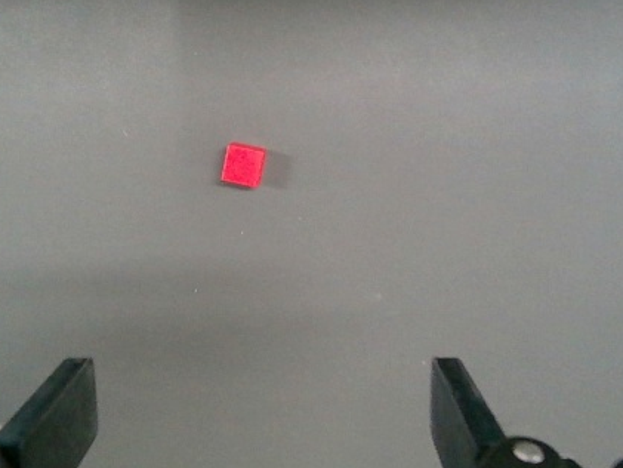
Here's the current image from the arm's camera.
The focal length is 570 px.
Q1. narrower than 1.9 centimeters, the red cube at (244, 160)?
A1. no

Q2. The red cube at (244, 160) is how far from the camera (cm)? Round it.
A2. about 55 centimeters

